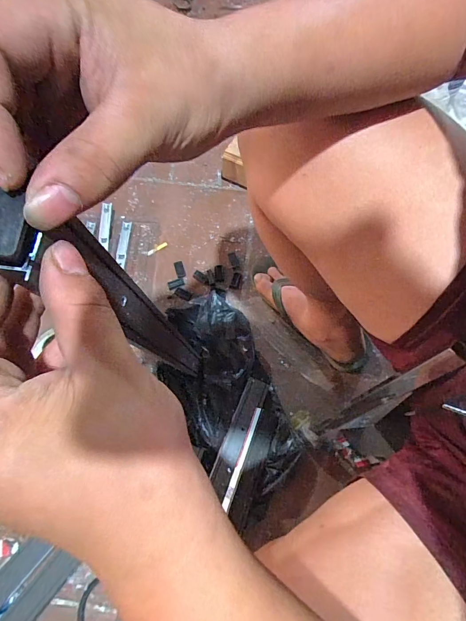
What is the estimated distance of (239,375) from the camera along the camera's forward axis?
2.041 ft

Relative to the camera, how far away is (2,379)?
10.9cm

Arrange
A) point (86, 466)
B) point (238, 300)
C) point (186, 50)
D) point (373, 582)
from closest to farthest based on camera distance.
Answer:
1. point (86, 466)
2. point (186, 50)
3. point (373, 582)
4. point (238, 300)

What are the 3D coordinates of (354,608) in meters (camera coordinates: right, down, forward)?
(0.074, 0.181, 0.209)

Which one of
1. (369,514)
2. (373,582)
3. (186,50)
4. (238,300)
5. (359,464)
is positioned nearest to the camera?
(186,50)

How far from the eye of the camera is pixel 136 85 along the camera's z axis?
0.132 meters

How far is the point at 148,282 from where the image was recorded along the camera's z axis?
696mm

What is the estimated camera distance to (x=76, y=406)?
11.3 centimetres

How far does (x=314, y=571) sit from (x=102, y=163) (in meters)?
0.273

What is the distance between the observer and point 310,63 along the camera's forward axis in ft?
0.611

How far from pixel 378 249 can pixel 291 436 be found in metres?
0.383

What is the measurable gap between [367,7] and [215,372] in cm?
51.8

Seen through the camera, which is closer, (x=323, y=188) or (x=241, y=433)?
(x=323, y=188)

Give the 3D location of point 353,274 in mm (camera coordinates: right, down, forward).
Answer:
(117, -35, 335)

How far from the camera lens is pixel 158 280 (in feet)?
2.301

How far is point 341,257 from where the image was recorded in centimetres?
32.5

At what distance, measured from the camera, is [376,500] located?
0.936ft

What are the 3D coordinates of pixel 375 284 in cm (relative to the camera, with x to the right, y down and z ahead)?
(13.7, -2.5, 33.3)

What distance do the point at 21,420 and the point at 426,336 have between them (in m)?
0.355

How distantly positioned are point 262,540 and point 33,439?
21.19 inches

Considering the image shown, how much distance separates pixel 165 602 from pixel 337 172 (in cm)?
29.1

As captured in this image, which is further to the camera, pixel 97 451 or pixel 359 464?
pixel 359 464
